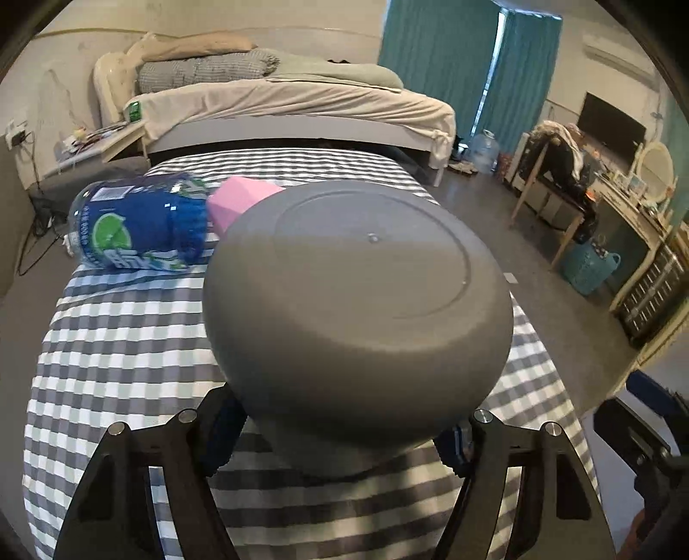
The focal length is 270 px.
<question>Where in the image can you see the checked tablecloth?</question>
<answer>(121, 345)</answer>
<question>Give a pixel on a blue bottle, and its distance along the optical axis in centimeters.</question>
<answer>(138, 228), 12.8cm</answer>
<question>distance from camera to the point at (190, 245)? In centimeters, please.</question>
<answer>15.8cm.</answer>
